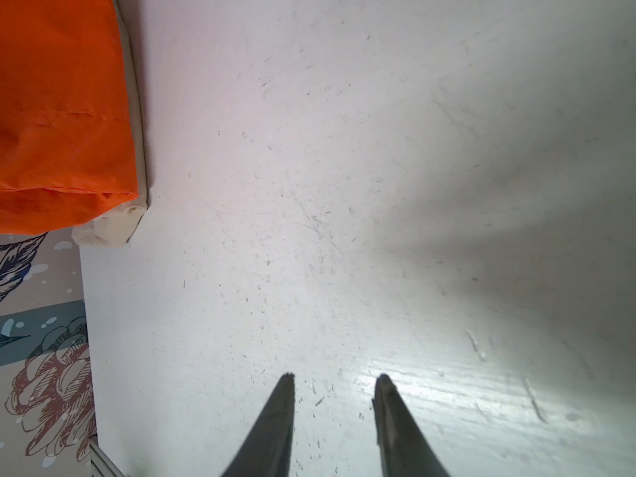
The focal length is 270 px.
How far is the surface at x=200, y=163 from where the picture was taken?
10.1 inches
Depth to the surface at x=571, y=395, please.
3.8 inches
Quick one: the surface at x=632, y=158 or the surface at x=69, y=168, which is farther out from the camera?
the surface at x=69, y=168
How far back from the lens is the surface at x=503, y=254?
4.3 inches
